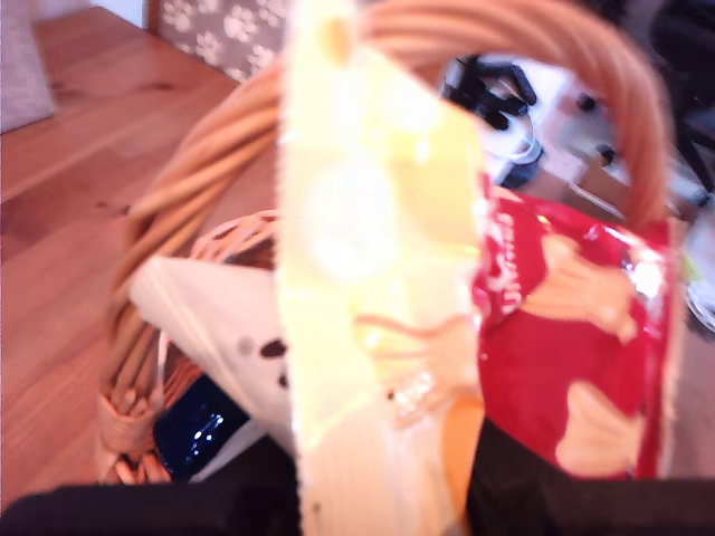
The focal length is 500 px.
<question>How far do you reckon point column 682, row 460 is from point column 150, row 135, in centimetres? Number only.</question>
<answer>45.7</answer>
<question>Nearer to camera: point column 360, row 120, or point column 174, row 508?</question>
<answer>point column 174, row 508</answer>
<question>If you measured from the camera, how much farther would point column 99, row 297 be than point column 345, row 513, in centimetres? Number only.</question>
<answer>24.2</answer>
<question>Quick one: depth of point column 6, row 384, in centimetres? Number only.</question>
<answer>26.6</answer>
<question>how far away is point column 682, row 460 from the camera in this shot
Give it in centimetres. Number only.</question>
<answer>33.2</answer>
